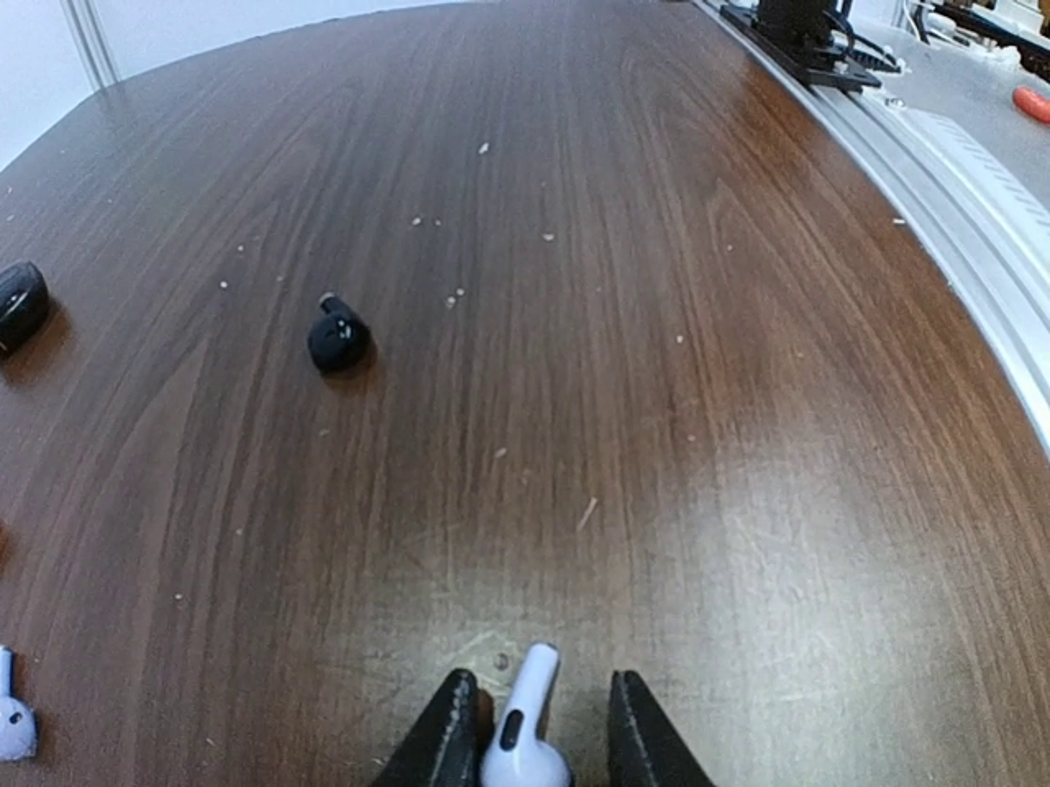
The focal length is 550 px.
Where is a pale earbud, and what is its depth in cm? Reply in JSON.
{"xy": [519, 761], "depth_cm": 8.1}
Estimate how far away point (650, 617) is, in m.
0.106
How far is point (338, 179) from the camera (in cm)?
21.7
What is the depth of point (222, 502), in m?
0.124
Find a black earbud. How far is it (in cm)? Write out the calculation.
Location: (340, 336)
Edges: (312, 358), (355, 315)
Size in pixels = √((355 − 312)² + (358 − 315)²) = 61 px
Actual size ≈ 1.7 cm
Depth = focal length × actual size / size in pixels = 550 × 1.7 / 61 = 15.3 cm
